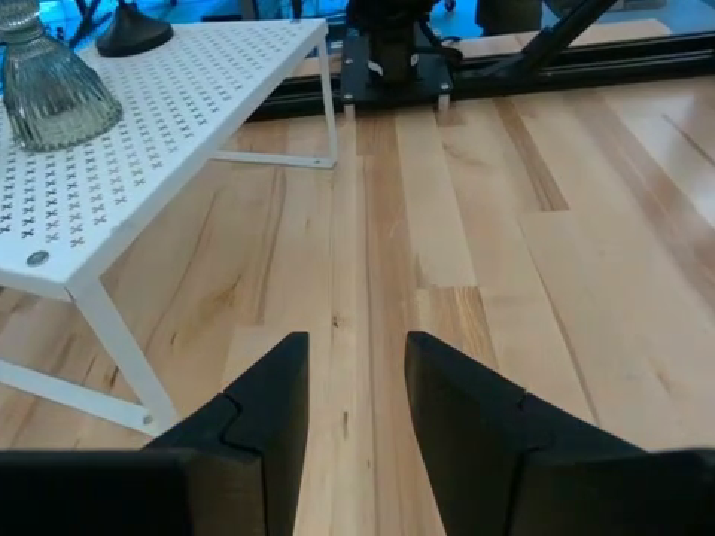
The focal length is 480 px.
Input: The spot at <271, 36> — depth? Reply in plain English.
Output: The photo places the spot at <271, 36> at a depth of 0.39 metres.
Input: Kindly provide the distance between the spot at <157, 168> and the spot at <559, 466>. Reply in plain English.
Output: The distance of the spot at <157, 168> from the spot at <559, 466> is about 0.24 metres.
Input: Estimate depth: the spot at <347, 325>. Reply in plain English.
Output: From the lens, the spot at <347, 325> is about 0.34 metres away.
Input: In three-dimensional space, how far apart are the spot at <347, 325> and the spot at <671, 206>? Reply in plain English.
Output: A string stretched from the spot at <347, 325> to the spot at <671, 206> would measure 0.27 metres.
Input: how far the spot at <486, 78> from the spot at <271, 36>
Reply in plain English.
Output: Measured point to point, the spot at <486, 78> and the spot at <271, 36> are 0.27 metres apart.
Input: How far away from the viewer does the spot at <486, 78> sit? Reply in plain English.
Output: The scene depth at the spot at <486, 78> is 0.55 metres.
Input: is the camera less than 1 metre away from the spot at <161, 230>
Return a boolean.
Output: true
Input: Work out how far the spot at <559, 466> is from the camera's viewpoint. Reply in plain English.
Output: Judging by eye, the spot at <559, 466> is 0.05 metres from the camera.
